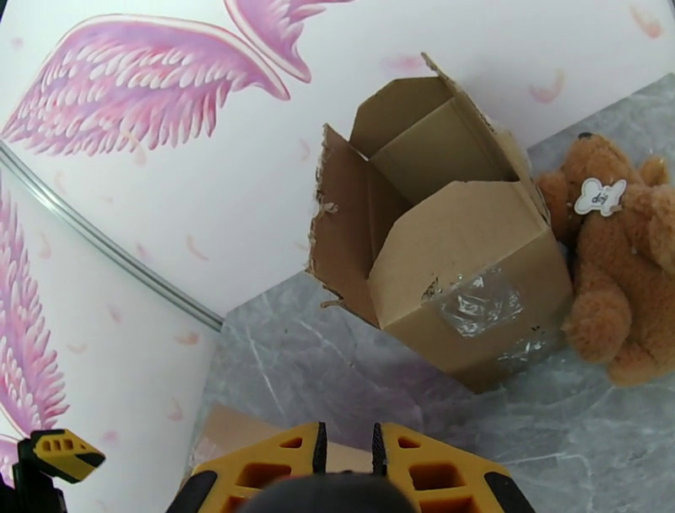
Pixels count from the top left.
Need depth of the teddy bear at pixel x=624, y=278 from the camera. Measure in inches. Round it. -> That's 7 in.
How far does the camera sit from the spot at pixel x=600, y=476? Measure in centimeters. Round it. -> About 18 cm from the camera.
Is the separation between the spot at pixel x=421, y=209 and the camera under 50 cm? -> Yep
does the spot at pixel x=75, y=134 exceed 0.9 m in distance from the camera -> Nope
